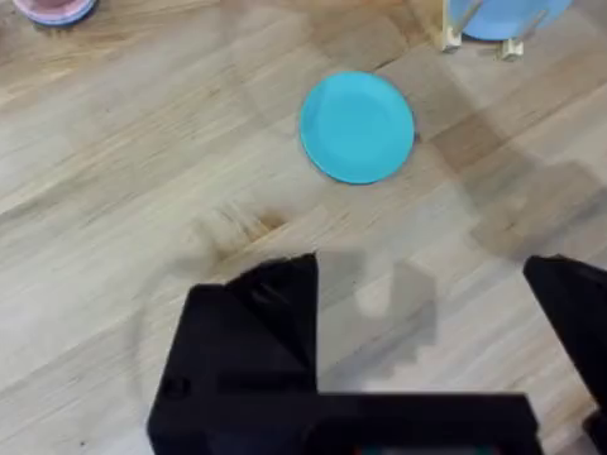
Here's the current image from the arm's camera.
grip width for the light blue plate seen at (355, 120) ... 4.5 inches
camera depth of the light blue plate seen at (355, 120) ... 18.1 inches
